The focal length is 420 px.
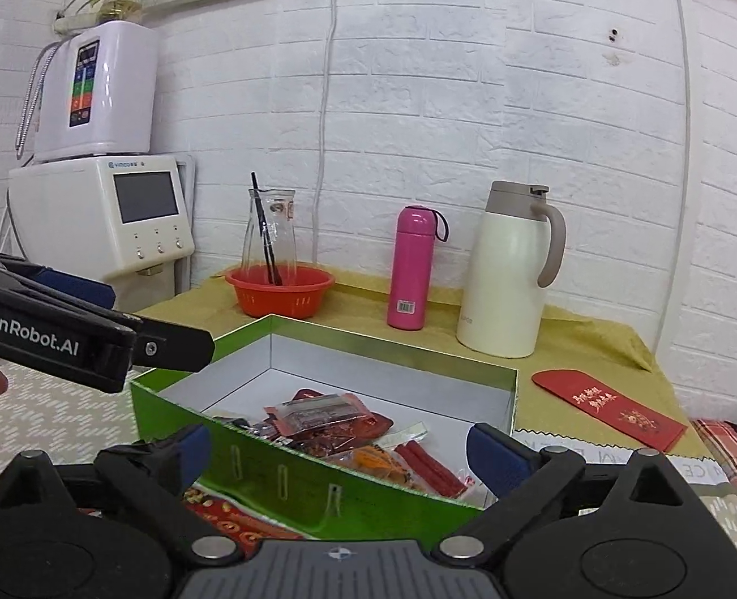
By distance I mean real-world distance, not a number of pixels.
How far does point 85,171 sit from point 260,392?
55.7 cm

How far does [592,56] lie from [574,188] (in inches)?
9.84

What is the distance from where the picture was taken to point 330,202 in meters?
0.767

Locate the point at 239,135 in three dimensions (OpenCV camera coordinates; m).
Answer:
(-0.255, -0.336, 0.784)

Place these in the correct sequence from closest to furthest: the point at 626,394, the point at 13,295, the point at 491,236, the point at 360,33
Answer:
the point at 13,295 < the point at 626,394 < the point at 491,236 < the point at 360,33

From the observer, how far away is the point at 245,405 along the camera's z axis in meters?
0.401

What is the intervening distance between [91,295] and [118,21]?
727mm

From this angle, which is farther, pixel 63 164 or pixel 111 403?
pixel 63 164

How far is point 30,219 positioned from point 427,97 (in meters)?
0.860

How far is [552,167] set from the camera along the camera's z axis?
0.642m

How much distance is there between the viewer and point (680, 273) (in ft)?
1.967

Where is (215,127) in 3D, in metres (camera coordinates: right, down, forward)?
(-0.314, -0.364, 0.793)

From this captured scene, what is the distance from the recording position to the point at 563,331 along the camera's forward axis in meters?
0.668

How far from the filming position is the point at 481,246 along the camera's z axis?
622mm

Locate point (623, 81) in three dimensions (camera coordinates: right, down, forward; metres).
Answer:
(0.447, -0.382, 0.564)

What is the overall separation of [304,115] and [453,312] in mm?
456

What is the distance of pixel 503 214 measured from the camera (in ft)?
1.935

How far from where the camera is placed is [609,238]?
0.638 metres

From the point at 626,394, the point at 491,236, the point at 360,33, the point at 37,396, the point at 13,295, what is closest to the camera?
the point at 13,295

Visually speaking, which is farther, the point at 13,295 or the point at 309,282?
the point at 309,282

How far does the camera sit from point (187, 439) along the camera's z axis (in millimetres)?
105

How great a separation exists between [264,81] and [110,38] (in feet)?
1.094

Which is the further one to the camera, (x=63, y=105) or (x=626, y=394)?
(x=63, y=105)
